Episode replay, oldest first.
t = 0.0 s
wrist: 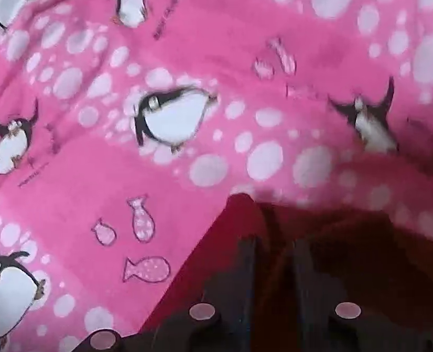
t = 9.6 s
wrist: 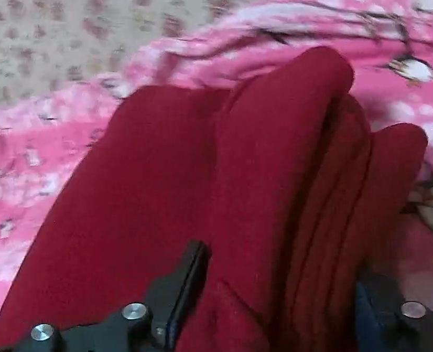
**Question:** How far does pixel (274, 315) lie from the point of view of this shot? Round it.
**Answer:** 9 centimetres

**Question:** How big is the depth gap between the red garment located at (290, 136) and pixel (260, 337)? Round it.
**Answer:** 3 centimetres

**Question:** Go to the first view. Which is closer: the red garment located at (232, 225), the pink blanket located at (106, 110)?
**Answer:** the red garment

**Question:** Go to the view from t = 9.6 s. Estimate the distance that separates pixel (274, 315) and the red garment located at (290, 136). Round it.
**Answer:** 6 centimetres

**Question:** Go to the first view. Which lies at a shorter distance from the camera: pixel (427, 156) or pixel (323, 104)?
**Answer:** pixel (427, 156)

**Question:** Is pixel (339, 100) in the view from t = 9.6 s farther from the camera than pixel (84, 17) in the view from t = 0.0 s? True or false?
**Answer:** false

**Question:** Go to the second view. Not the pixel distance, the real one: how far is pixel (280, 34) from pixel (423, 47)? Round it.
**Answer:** 12 centimetres

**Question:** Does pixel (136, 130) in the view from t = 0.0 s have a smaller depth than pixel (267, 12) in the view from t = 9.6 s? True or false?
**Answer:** true

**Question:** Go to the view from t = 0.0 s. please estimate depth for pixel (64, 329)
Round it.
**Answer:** 13 centimetres

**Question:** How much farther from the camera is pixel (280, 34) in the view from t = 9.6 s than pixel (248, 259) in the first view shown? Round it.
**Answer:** 15 centimetres

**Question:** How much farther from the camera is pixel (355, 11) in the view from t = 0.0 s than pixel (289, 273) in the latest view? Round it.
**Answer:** 4 centimetres

